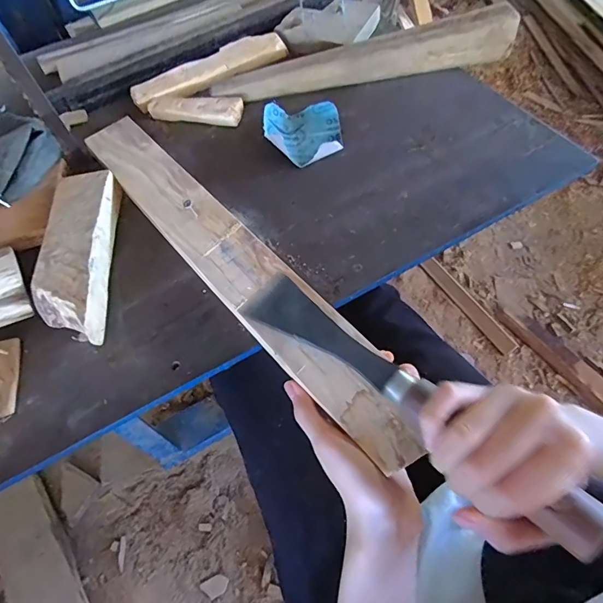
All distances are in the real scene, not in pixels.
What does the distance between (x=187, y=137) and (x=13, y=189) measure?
19.2 centimetres

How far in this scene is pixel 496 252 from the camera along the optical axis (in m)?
1.334

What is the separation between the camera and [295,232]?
41.9 cm

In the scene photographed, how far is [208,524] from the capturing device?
38.08 inches

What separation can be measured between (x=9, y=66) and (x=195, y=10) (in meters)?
0.359

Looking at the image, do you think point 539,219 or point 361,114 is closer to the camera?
point 361,114

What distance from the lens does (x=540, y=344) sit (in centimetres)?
112.2

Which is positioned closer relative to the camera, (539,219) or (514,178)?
(514,178)

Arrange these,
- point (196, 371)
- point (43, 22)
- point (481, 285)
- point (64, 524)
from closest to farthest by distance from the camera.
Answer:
point (196, 371) → point (43, 22) → point (64, 524) → point (481, 285)

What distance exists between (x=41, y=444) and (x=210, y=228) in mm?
220

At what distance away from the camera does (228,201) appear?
0.451 metres

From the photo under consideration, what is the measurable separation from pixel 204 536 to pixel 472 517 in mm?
878

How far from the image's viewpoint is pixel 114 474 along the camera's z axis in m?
1.044

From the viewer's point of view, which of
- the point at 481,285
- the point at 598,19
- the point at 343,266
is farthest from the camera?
the point at 598,19

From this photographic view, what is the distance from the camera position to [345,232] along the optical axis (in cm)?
41.5

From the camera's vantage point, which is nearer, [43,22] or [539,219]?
[43,22]

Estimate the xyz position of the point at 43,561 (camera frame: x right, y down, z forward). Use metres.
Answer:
(-0.550, 0.555, 0.925)

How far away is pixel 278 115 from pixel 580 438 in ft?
1.443

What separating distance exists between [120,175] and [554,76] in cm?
187.9

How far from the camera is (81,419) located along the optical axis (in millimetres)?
337

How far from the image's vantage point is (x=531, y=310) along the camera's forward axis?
1195mm

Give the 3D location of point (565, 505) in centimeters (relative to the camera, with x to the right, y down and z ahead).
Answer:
(13.4, 10.4, 22.0)

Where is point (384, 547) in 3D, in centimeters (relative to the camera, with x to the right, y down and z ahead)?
(5.1, 15.1, 26.7)
